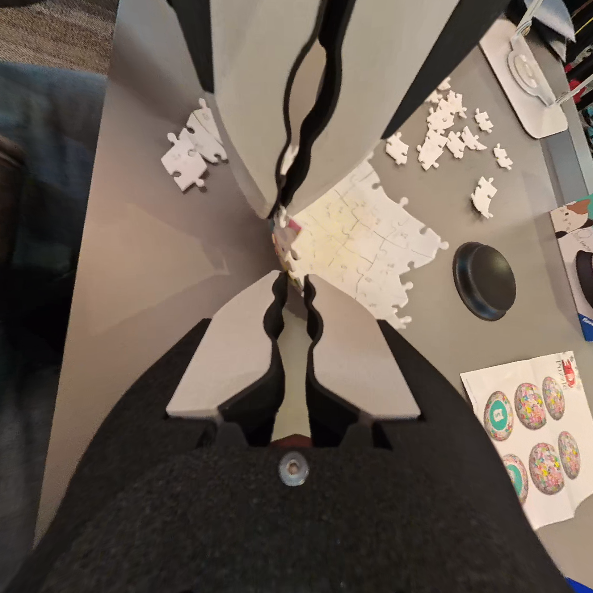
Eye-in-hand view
real distance the surface at (x=52, y=225) to the surface at (x=592, y=265) = 631 mm.
depth at the surface at (x=52, y=225) = 239 mm.
the surface at (x=592, y=265) camera depth = 328 mm.
depth order the surface at (x=181, y=528) vs the surface at (x=126, y=218) - farther = The surface at (x=126, y=218).
estimated depth of the surface at (x=577, y=207) = 343 mm.
